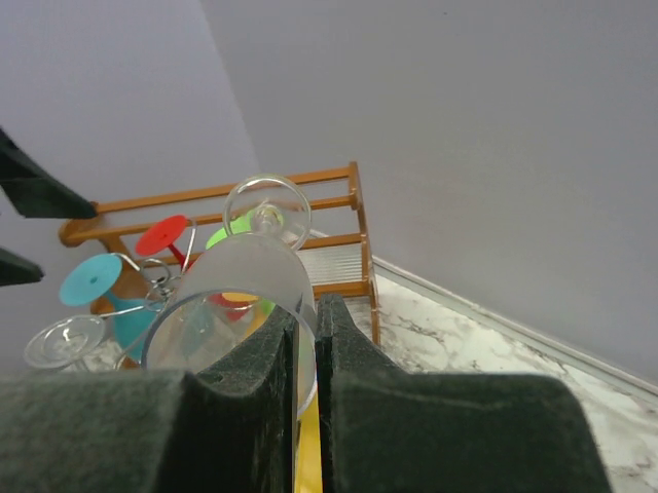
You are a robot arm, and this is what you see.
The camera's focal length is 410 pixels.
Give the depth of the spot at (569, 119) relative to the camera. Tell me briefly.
Around 0.486 m.
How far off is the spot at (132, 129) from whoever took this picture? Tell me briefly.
About 0.826 m from the camera.
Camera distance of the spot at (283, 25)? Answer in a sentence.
I'd say 0.731 m.
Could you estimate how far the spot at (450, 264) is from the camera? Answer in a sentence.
I'd estimate 0.771 m.
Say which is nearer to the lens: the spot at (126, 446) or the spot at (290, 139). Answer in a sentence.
That's the spot at (126, 446).
